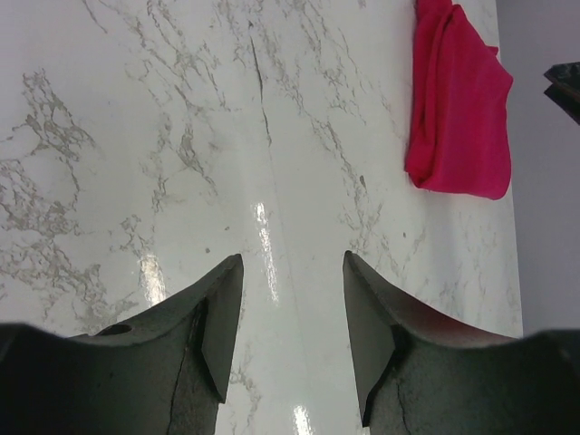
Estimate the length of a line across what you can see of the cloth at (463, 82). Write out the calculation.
Real size ≈ 21.0 cm
Edge pixels: (456, 192), (468, 21)
Size in the image = √((468 - 456)² + (192 - 21)²) = 171 px
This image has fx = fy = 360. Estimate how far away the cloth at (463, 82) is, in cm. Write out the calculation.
Distance = focal length × real size / size in the image = 360 × 21.0 / 171 = 44.2 cm
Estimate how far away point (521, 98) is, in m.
0.643
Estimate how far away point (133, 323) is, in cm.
7.9
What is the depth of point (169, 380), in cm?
6.5
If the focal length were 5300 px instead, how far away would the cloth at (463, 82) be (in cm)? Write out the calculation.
Distance = focal length × real size / size in the image = 5300 × 21.0 / 171 = 650.9 cm
